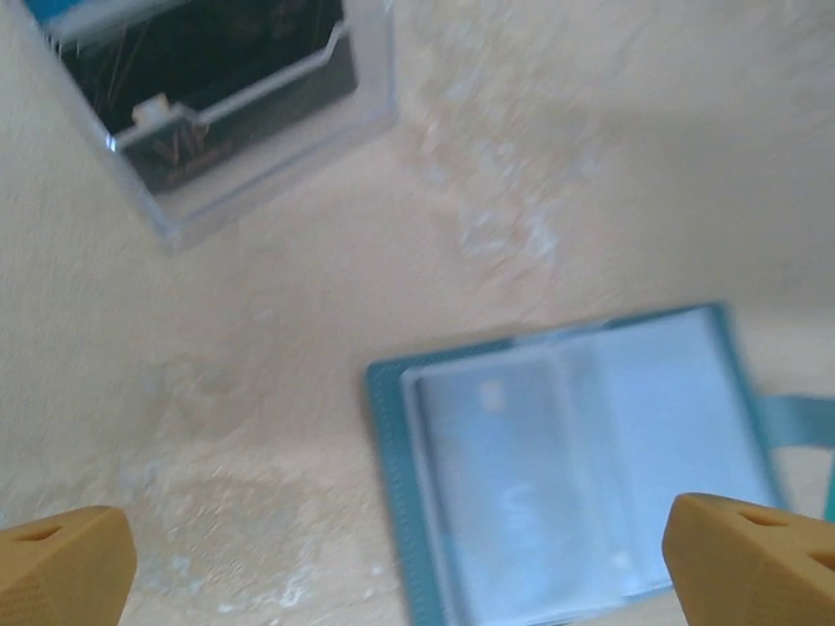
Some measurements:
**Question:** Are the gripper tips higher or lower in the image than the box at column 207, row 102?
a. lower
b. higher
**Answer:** a.

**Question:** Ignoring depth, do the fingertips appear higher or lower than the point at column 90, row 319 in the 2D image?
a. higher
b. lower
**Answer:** b.

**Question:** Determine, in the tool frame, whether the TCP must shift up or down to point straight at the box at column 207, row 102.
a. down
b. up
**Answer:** b.

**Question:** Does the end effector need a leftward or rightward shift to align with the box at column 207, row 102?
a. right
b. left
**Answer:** b.

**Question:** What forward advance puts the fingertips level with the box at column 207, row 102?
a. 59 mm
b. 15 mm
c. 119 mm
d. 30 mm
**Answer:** c.

